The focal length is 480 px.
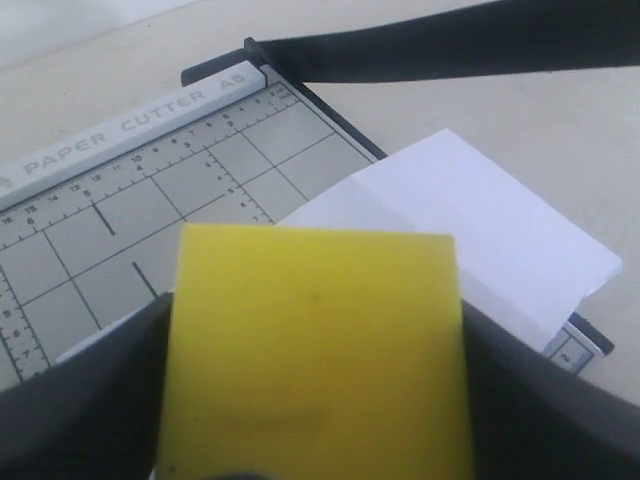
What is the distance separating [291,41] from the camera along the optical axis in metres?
0.261

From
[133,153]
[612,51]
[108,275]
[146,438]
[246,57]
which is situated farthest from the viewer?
[246,57]

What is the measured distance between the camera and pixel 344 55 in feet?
0.724

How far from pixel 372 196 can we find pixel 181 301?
138 millimetres

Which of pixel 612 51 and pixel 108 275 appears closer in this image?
pixel 612 51

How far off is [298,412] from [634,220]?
0.831ft

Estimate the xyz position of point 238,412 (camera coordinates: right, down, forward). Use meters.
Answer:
(-0.014, 0.037, 0.093)

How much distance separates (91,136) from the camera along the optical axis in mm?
231

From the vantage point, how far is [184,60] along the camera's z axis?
339 millimetres

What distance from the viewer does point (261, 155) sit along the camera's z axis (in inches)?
9.34

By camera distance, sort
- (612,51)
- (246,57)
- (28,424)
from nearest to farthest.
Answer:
(28,424)
(612,51)
(246,57)

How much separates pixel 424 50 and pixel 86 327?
0.164 metres

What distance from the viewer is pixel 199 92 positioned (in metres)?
0.252

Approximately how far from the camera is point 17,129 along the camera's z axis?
29.5cm

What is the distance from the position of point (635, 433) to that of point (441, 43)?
14.2cm

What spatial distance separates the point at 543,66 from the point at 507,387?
108 millimetres

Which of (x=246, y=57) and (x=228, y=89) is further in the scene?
(x=246, y=57)

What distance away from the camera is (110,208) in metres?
0.216

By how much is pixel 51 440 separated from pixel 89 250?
0.155 meters

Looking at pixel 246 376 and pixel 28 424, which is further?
pixel 246 376

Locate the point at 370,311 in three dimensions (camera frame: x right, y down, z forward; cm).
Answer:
(1.2, 1.9, 10.0)

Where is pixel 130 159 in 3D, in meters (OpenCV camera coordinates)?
(-0.088, -0.028, 0.233)

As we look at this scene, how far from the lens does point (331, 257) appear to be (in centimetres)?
10.4
